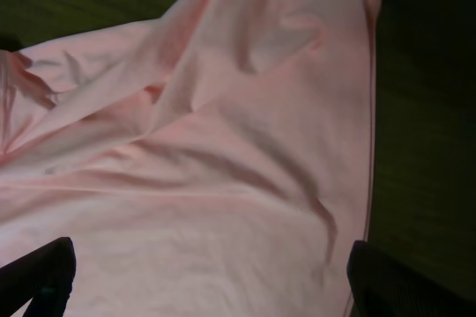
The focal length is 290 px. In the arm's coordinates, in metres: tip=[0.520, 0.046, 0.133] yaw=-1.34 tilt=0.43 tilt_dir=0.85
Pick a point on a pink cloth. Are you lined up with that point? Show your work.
Pink cloth: at (159, 137)
Where the gripper would land: (256, 187)
Error right in the picture ≈ -0.084 m
Error up in the picture ≈ 0.038 m
Picture right, in the arm's axes = (cos(yaw), sin(yaw)) = (cos(-1.34), sin(-1.34)) = (0.229, -0.973)
Picture up, in the arm's axes = (-sin(yaw), cos(yaw)) = (0.973, 0.229)
Move = error right × picture right + error up × picture up = -0.084 × (0.229, -0.973) + 0.038 × (0.973, 0.229) = (0.018, 0.090) m
Target = tip + move = (0.520, 0.046) + (0.018, 0.090) = (0.538, 0.136) m
Length of the move = √(0.018² + 0.090²) = 0.092 m
Lined up (within 0.02 m)? 0.092 ≥ 0.02, so no
